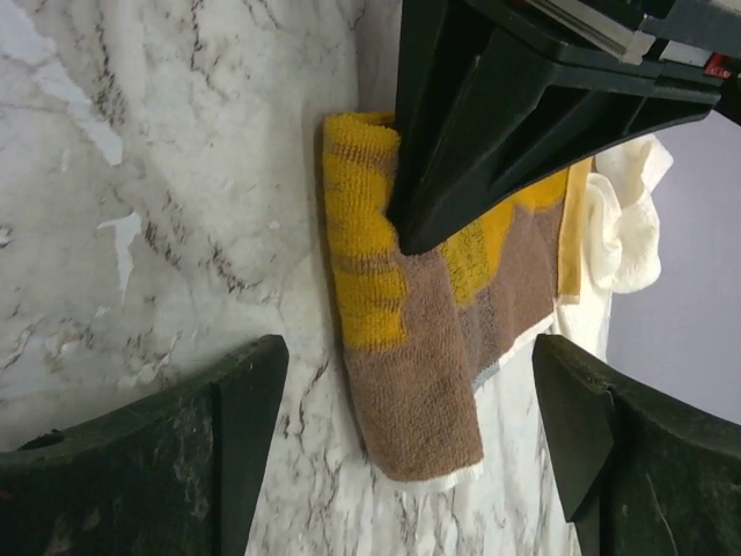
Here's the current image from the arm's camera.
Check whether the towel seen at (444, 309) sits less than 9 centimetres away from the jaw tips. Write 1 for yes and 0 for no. 1
